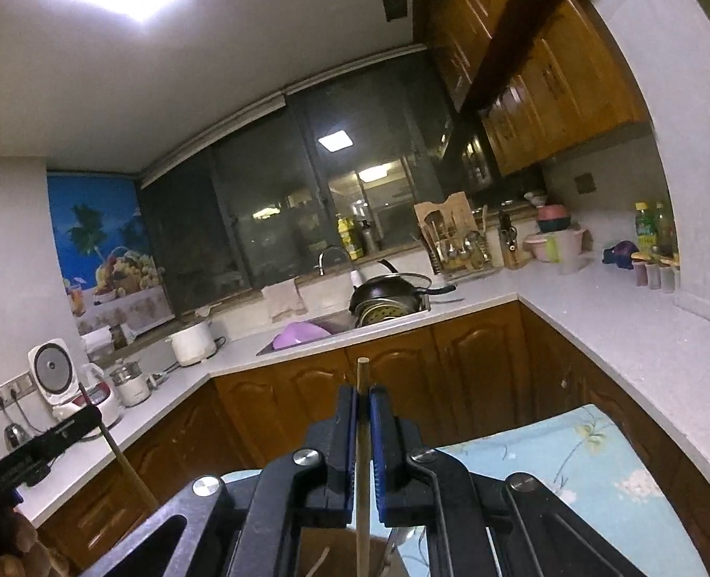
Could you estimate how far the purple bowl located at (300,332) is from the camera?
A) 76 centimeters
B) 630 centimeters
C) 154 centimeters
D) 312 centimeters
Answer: C) 154 centimeters
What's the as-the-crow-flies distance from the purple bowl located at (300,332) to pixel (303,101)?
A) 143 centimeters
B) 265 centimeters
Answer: A) 143 centimeters
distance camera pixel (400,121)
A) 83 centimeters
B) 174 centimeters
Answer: B) 174 centimeters
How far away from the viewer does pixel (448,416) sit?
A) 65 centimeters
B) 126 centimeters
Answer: B) 126 centimeters
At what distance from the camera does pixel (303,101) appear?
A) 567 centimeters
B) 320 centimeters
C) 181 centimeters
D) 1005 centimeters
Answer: C) 181 centimeters
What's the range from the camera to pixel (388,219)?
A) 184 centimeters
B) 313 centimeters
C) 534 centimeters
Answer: A) 184 centimeters
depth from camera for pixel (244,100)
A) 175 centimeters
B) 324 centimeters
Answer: A) 175 centimeters
